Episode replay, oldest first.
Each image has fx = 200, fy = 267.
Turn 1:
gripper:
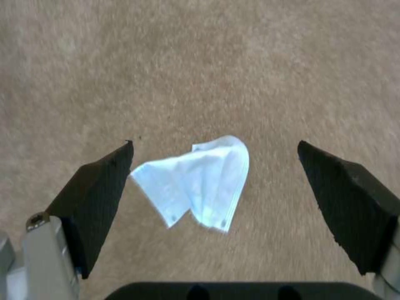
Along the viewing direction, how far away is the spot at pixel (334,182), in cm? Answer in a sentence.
The spot at pixel (334,182) sits 9.5 cm from the camera.
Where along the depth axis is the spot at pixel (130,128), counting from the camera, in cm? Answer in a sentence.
The z-distance from the camera to the spot at pixel (130,128) is 28.6 cm.
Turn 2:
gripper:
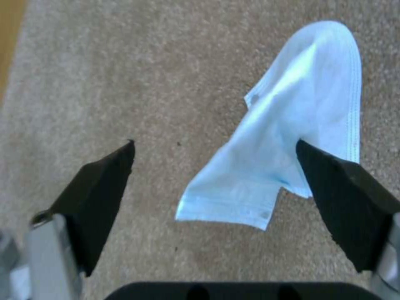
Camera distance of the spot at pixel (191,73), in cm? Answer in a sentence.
The spot at pixel (191,73) has a depth from the camera of 20.8 cm.
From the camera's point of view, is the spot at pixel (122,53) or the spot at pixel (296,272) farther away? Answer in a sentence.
Ranking the spot at pixel (296,272) and the spot at pixel (122,53) by depth, the farther comes out as the spot at pixel (122,53).
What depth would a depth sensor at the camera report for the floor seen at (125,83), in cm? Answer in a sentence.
By my estimate, the floor seen at (125,83) is 24.4 cm from the camera.
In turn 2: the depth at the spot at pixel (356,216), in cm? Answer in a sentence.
The depth of the spot at pixel (356,216) is 8.2 cm.
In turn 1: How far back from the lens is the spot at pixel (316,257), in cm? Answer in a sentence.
The spot at pixel (316,257) appears at a camera distance of 27.9 cm.
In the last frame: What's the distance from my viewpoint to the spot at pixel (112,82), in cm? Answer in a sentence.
From where the picture was taken, the spot at pixel (112,82) is about 25.3 cm away.
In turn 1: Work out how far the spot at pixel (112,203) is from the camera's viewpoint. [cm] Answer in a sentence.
The scene depth at the spot at pixel (112,203) is 9.7 cm.
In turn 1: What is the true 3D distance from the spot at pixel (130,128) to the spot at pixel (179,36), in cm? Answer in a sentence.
The Euclidean distance from the spot at pixel (130,128) to the spot at pixel (179,36) measures 14.0 cm.
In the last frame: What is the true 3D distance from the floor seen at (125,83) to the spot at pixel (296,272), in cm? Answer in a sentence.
A string stretched from the floor seen at (125,83) to the spot at pixel (296,272) would measure 22.8 cm.
